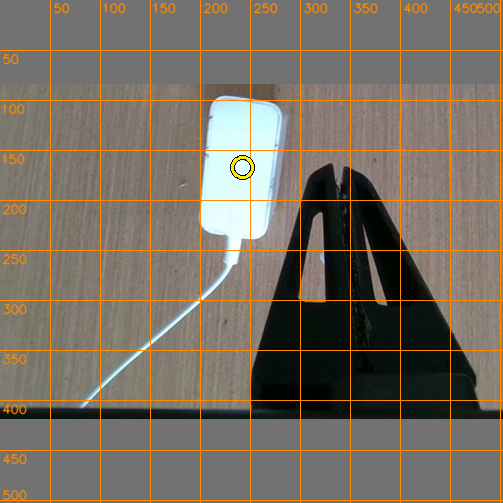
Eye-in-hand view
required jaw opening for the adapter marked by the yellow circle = 0.028 m
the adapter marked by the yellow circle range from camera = 0.161 m
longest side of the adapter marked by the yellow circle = 0.053 m
